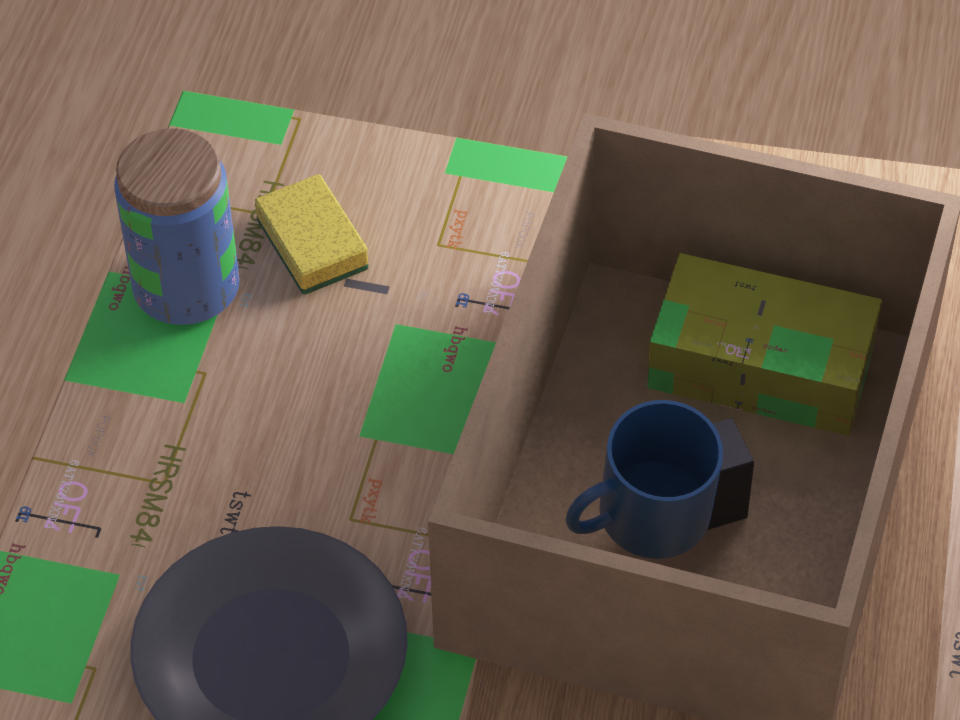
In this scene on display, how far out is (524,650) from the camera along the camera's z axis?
2013 mm

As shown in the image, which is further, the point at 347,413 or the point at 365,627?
the point at 347,413

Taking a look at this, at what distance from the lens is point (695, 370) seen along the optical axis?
215.0cm

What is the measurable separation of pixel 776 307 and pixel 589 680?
34.4cm

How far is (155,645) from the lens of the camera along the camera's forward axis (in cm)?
203.6

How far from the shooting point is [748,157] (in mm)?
2114

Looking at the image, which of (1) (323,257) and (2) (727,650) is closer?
(2) (727,650)

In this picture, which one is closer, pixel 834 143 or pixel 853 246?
pixel 853 246

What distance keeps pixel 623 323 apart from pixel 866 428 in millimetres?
216

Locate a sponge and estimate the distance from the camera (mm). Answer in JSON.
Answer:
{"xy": [311, 234], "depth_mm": 2258}

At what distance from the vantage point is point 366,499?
2132mm

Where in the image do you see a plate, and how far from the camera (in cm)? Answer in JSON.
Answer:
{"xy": [269, 631], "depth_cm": 205.6}

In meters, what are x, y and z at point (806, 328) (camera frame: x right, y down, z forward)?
(0.255, -0.025, 2.142)

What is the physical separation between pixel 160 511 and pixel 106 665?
141mm

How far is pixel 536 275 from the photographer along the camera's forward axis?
2.046 meters

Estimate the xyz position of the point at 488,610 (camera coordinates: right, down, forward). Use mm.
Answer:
(6, 181, 1984)

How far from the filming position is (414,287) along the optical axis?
2.259 metres

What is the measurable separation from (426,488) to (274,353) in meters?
0.182

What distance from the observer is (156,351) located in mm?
2222
